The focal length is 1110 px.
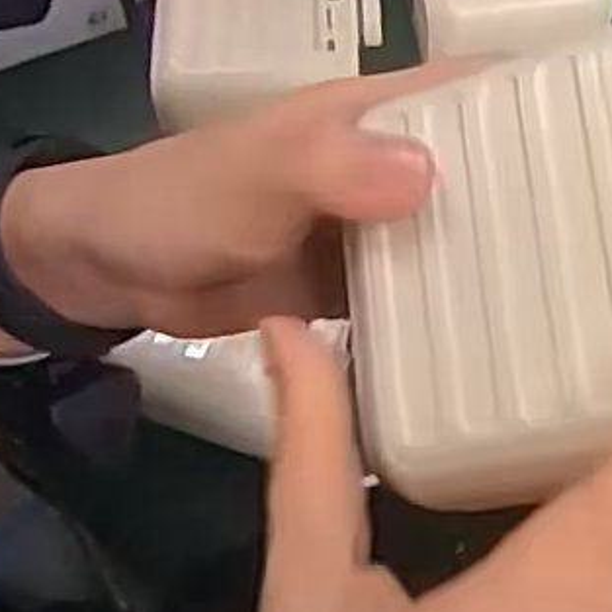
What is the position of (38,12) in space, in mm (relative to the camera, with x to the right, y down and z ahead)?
(-125, -139, 533)

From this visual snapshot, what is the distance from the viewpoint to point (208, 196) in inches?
9.94

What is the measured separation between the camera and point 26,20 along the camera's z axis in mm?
534

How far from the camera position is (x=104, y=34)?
0.559 m

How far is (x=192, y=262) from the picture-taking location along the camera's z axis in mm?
264

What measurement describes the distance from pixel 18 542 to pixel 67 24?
28.1cm

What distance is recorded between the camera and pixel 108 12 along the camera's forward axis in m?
0.552

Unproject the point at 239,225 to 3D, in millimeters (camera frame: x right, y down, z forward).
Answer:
(-14, -18, 250)

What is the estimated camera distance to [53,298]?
313 millimetres

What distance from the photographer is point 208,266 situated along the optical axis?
0.263m

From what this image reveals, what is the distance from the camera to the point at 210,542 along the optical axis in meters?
0.434

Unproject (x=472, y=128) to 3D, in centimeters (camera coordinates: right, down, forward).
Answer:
(3.4, -3.6, 22.3)

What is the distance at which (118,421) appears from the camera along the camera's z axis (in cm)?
39.2
